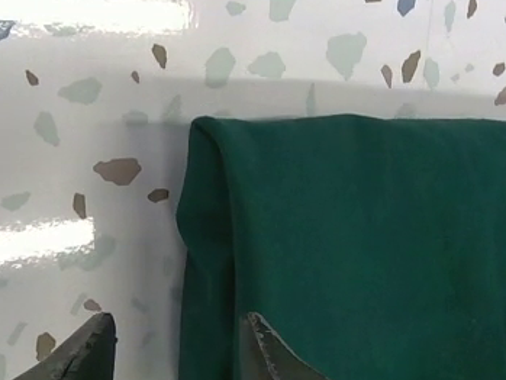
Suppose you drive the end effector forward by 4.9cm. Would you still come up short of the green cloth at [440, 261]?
Yes.
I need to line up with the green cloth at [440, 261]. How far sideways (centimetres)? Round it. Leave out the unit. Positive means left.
-11
